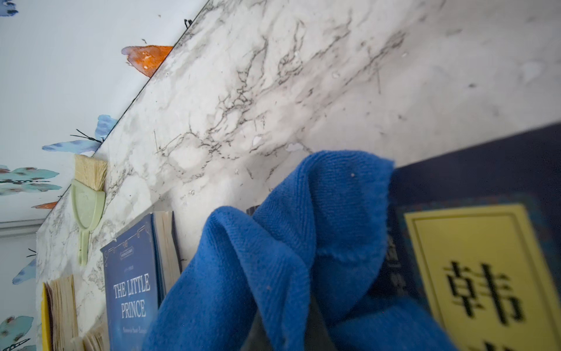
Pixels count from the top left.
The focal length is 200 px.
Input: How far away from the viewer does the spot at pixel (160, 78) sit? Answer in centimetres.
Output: 21.0 cm.
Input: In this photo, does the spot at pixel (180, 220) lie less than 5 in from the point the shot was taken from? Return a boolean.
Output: False
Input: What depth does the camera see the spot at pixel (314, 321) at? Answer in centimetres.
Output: 6.6 cm.
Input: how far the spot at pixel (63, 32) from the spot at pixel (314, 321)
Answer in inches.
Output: 12.4 in.
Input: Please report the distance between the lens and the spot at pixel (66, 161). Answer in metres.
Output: 0.371 m.
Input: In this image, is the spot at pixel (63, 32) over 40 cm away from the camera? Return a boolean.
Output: False
